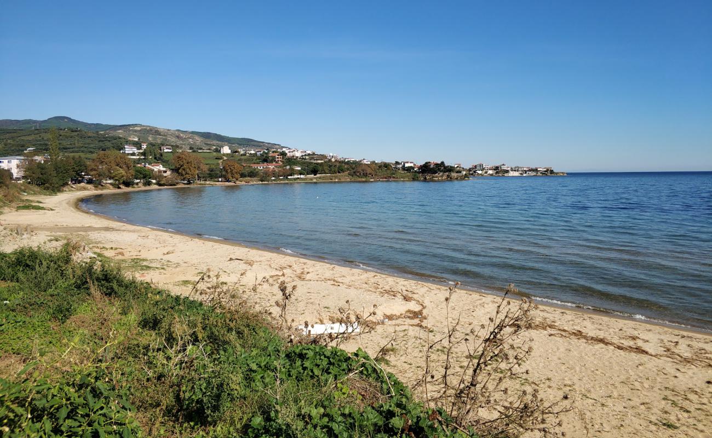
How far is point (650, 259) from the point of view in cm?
1958

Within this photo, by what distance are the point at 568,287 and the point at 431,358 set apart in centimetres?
983

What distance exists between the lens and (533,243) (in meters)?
23.9

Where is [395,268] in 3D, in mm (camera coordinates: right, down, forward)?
(1906, 2385, 18484)

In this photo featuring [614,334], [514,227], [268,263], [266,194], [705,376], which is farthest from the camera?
[266,194]

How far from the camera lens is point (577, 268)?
59.3 feet

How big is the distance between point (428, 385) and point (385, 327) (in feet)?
10.1

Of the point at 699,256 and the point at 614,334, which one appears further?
the point at 699,256

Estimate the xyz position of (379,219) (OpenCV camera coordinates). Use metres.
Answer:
(2.27, 0.03, 36.16)

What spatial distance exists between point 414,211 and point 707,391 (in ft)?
116

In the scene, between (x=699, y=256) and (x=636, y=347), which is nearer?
(x=636, y=347)

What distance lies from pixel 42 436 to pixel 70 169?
81463 millimetres

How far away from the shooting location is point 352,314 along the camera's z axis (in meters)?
10.9

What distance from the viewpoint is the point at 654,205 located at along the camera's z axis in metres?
48.7

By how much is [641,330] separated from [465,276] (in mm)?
6822

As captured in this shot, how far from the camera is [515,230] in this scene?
28.9m

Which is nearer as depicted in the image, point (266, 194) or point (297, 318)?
point (297, 318)

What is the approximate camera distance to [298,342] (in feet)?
22.1

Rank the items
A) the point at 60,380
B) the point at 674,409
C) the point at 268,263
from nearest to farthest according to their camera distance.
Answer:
the point at 60,380 < the point at 674,409 < the point at 268,263

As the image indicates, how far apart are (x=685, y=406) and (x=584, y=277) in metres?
10.2

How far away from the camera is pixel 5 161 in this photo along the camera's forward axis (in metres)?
72.3

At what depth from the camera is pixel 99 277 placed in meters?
9.27

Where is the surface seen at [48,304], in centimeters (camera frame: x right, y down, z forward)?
(-600, 166, 741)
